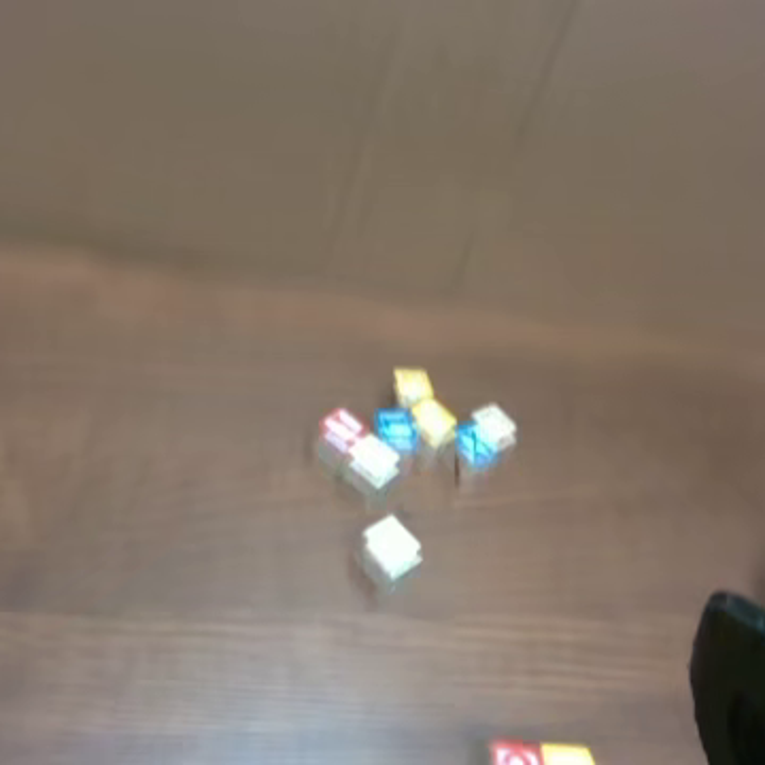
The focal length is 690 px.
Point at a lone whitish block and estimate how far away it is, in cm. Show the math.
Pixel: (387, 551)
Edge pixels: (363, 569), (412, 532)
Span in pixels = sqrt((412 - 363)**2 + (569 - 532)**2) = 61 px
Real span ~ 4.1 cm
Depth = focal length * real span / span in pixels = 690 * 4.1 / 61 = 46.4 cm
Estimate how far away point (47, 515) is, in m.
0.45
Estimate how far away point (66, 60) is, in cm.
55.2
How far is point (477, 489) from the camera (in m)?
0.55
